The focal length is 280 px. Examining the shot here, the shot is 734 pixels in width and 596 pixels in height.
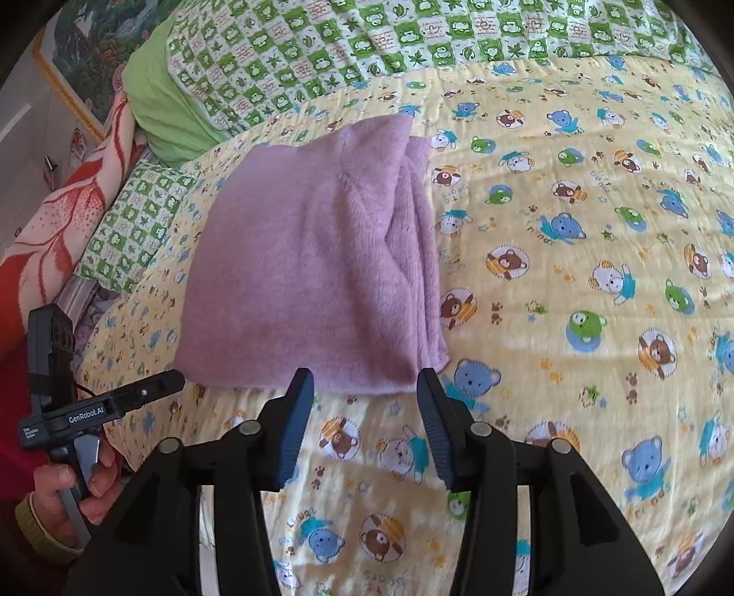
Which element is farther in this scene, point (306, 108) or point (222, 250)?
point (306, 108)

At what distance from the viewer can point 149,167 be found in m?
0.505

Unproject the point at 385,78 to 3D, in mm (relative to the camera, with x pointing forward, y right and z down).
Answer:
(345, 33, -360)

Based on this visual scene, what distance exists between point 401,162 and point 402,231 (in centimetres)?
6.6

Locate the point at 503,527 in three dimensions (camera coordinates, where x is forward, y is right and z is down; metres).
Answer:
(0.041, 0.030, 0.048)

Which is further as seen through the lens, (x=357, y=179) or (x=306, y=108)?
(x=306, y=108)

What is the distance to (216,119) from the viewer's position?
46.9 centimetres

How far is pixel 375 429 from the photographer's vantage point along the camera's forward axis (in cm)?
16.8

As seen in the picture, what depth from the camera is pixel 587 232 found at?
0.154 meters

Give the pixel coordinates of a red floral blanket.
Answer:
[60,215]

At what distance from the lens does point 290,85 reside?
400 millimetres

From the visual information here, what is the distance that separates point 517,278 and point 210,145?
708 mm

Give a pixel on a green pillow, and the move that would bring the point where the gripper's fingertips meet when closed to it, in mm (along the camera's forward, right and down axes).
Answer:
(160,109), offset (297, -495, -509)

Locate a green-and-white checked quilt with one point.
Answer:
[367,41]

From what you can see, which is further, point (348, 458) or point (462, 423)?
point (348, 458)

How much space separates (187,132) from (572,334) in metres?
0.797

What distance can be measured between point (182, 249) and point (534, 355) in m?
0.549

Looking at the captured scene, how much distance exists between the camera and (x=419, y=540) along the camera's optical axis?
110 millimetres

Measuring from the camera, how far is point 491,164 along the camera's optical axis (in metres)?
0.232

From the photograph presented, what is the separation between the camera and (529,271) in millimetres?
167
